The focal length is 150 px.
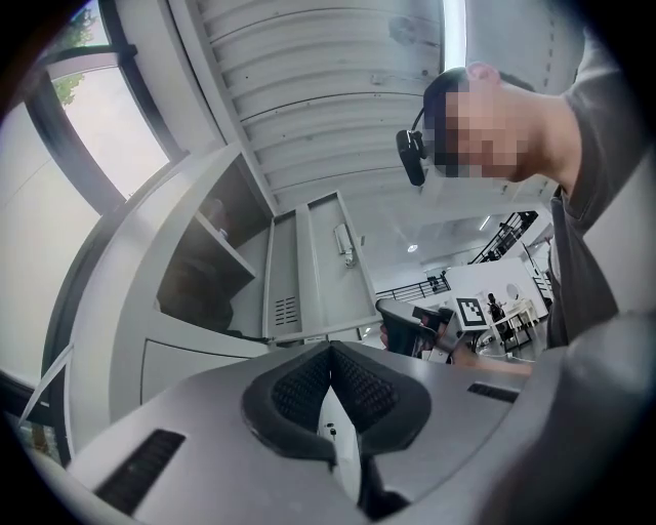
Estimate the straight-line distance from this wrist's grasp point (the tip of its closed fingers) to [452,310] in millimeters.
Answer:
213

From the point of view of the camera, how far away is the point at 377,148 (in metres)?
1.290

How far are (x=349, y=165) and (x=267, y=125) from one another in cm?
85.5

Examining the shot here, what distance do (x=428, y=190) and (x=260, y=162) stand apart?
1.945m

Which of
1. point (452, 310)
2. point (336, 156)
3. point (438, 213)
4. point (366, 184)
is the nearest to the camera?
point (452, 310)

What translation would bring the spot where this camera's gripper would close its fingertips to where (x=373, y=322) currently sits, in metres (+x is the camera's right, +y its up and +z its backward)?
(0.074, -0.056, -0.155)

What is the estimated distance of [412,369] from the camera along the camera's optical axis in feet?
0.202

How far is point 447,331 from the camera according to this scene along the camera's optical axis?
188 millimetres

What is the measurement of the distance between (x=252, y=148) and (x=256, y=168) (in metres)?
0.194

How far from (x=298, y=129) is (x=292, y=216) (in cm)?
113.3

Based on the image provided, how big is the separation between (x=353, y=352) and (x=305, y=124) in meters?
1.576

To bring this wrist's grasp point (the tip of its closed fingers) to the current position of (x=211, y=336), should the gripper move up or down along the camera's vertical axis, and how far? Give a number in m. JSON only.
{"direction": "down", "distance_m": 0.048}

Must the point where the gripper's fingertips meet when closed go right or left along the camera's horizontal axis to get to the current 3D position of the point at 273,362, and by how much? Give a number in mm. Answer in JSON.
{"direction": "left", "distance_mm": 38}

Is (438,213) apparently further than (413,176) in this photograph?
Yes

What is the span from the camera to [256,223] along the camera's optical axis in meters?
0.531

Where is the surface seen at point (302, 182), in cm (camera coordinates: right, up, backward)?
(-26.5, 84.7, -151.9)

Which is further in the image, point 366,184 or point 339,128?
point 366,184

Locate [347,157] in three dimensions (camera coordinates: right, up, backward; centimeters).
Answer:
(19.5, 103.2, -135.2)

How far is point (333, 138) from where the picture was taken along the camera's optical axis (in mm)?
1194

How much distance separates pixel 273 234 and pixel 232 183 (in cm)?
20.7

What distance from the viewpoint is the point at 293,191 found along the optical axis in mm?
1593

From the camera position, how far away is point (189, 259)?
0.252 m

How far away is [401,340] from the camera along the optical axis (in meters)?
0.250

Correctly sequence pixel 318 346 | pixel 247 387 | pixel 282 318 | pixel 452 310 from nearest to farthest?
pixel 247 387 → pixel 318 346 → pixel 452 310 → pixel 282 318

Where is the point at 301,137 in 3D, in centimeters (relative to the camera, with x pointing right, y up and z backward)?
(-23.2, 110.2, -115.1)

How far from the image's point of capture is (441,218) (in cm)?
186.9
